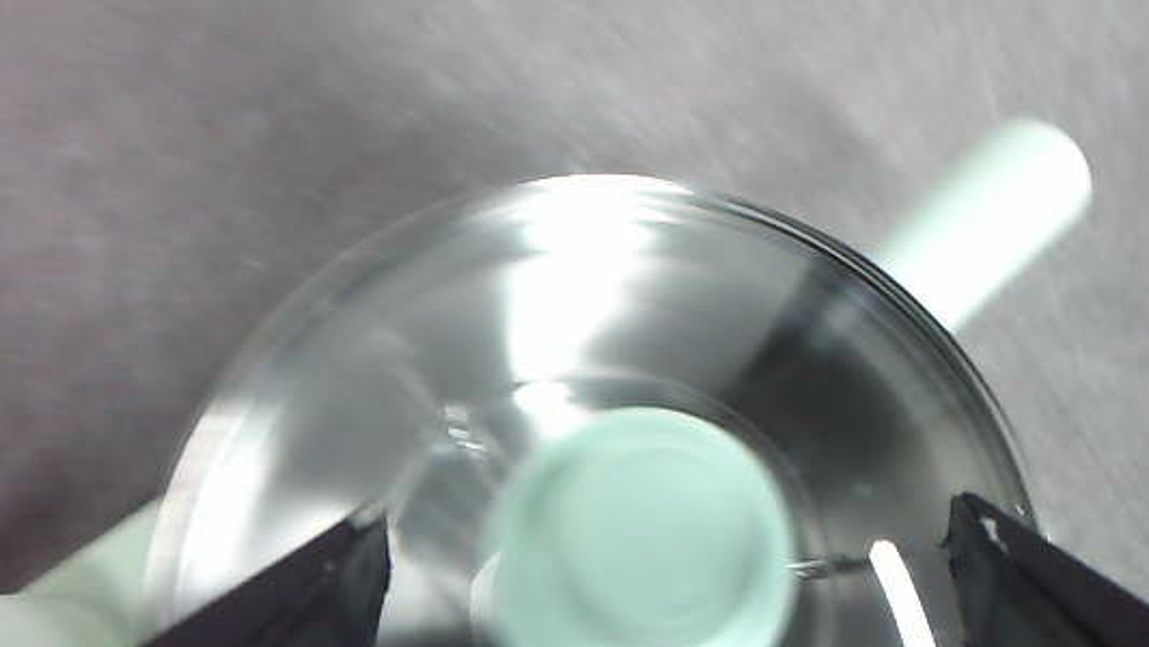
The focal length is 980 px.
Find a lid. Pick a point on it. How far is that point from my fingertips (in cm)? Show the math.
Where the fingertips would meet: at (679, 529), depth ≈ 12.3 cm
Lid: at (471, 341), depth ≈ 18.8 cm
Forward = object depth - fingertip depth = 18.8 - 12.3 = 6.5 cm
Right of the fingertips ≈ -4.0 cm
Down from the fingertips ≈ -2.0 cm
Straight-line distance = sqrt(forward^2 + right^2 + down^2) = sqrt(6.5^2 + (-4.0)^2 + (-2.0)^2) = 7.9 cm
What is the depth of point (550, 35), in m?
0.389
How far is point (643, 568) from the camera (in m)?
0.136
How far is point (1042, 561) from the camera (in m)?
0.100
